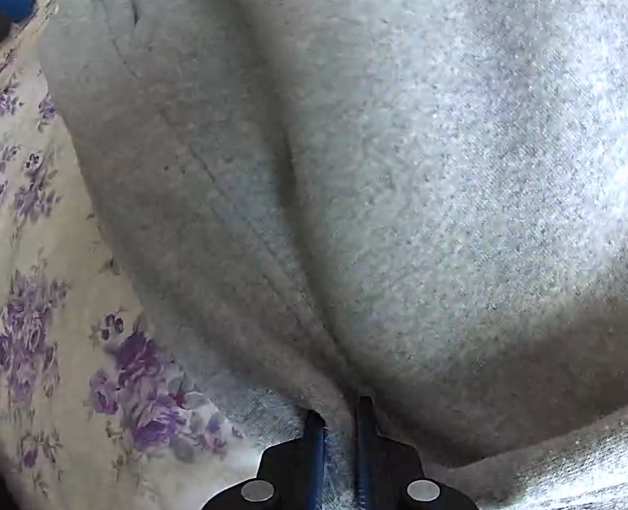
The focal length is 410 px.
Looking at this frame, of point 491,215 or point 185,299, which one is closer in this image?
point 491,215

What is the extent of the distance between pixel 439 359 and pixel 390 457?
0.030 m

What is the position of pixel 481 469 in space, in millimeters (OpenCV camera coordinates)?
(42, 53, 88)

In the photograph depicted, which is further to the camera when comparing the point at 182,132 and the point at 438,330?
the point at 182,132

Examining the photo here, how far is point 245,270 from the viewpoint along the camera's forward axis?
0.125 m

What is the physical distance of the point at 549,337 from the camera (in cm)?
9.7

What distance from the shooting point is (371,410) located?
101mm

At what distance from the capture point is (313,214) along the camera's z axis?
12.0 centimetres

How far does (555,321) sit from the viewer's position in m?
0.097

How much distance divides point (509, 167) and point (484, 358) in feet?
0.175

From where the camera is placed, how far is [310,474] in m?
0.081

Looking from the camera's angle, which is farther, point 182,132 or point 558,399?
point 182,132

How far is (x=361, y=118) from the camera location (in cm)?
11.5

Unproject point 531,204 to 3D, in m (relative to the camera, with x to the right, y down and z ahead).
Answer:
(0.059, -0.015, 0.101)

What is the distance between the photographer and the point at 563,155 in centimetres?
10.1

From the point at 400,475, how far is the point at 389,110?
0.096 m

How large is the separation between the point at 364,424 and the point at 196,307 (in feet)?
0.209

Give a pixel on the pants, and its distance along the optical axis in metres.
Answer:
[437,135], 0.110 metres
